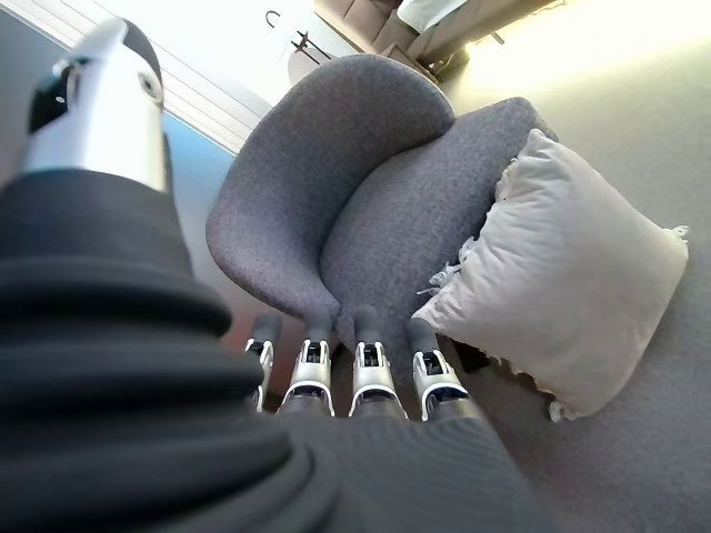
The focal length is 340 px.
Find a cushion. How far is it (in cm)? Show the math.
Position in the image: (569, 288)
Edges: (506, 363), (620, 195)
Size in pixels = √((620 − 506)² + (363 − 195)²) = 203 px
Real size ≈ 35.2 cm
Distance from the camera = focal length × real size ÷ size in pixels = 340 × 35.2 ÷ 203 = 59.0 cm
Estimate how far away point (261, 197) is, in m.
1.17
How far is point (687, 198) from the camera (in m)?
0.75
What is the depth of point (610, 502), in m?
0.59
